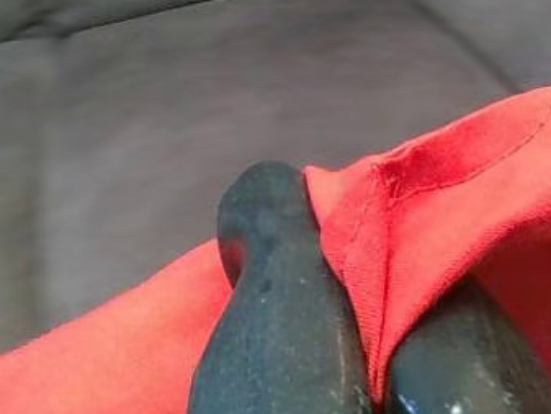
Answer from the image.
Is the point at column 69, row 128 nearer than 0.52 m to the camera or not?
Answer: No
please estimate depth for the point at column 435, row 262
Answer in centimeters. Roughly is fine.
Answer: Around 6 cm.
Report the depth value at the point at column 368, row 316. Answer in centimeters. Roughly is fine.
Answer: Estimated at 6 cm.
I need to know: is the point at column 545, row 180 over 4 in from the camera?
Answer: No
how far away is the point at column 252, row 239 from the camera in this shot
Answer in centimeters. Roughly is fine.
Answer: Close to 7 cm.
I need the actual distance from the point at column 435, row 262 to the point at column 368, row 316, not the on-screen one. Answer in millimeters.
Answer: Roughly 8 mm in a straight line.
